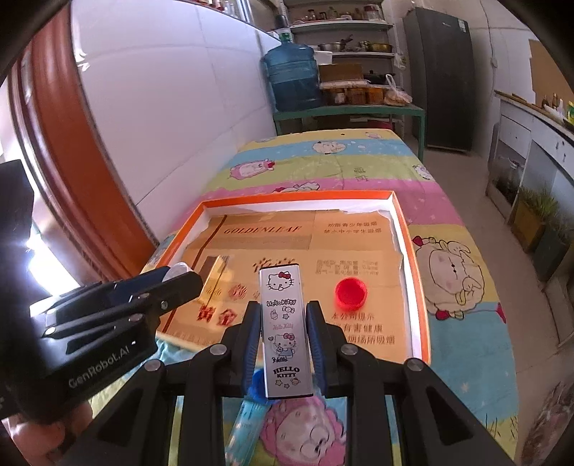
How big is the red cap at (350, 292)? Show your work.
Real span: about 3.5 cm
Edges: (349, 313), (352, 276)
Apparent span = sqrt((352 - 349)^2 + (313 - 276)^2) = 37 px
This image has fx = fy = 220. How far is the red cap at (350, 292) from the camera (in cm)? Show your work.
Distance from the camera = focal length * real span / apparent span = 220 * 3.5 / 37 = 20.8 cm
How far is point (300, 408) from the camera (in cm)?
14.2
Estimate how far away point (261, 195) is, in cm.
31.8
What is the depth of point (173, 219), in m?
0.413
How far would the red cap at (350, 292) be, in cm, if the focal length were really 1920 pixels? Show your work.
Distance from the camera = focal length * real span / apparent span = 1920 * 3.5 / 37 = 181.6 cm
